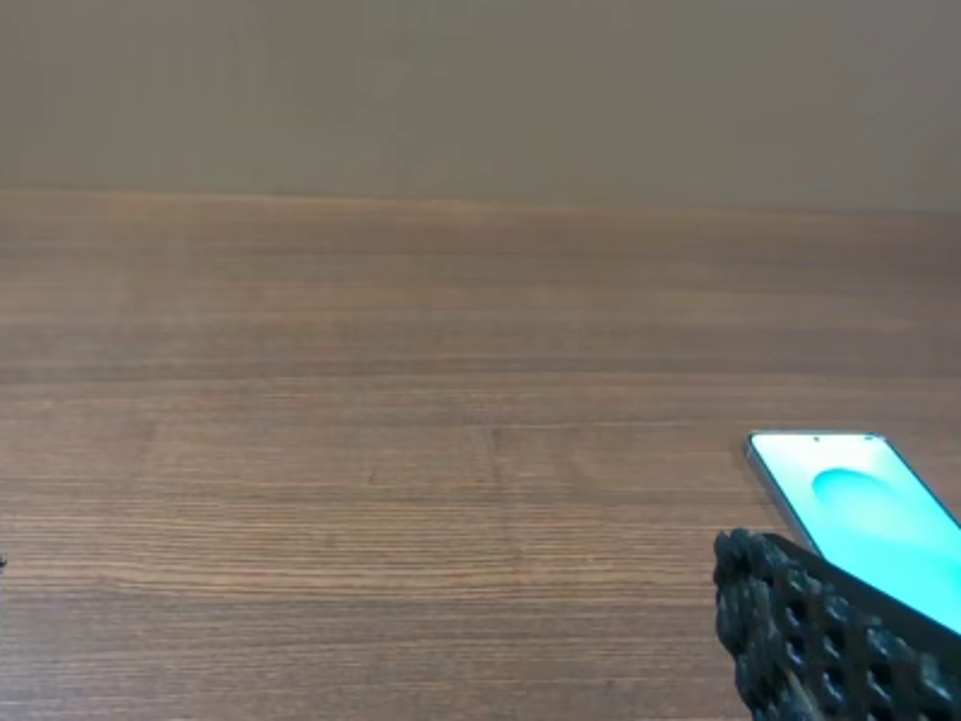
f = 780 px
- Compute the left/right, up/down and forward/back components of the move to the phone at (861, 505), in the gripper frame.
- right 21.5 cm, down 16.2 cm and forward 19.4 cm
